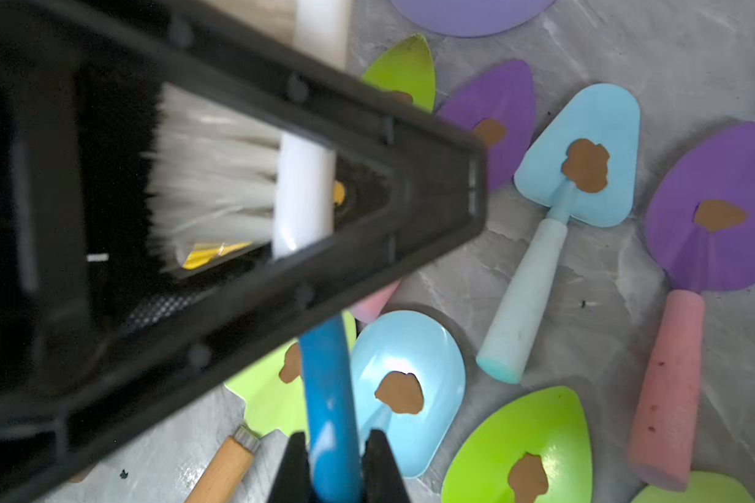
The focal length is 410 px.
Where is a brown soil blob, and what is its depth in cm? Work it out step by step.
Position in the image: (584, 165)
Edge pixels: (580, 189), (594, 144)
Size in the image = sqrt((594 - 580)^2 + (189 - 144)^2) = 47 px
Physical size: about 3.1 cm
Depth = focal length * physical size / size in the image = 410 * 3.1 / 47 = 27.0 cm
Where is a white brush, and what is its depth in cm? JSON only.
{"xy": [241, 183], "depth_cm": 7.3}
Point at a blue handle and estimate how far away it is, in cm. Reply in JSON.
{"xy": [335, 428], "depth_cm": 7.5}
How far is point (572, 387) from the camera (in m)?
0.249
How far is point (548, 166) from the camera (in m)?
0.291
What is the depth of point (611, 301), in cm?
26.0
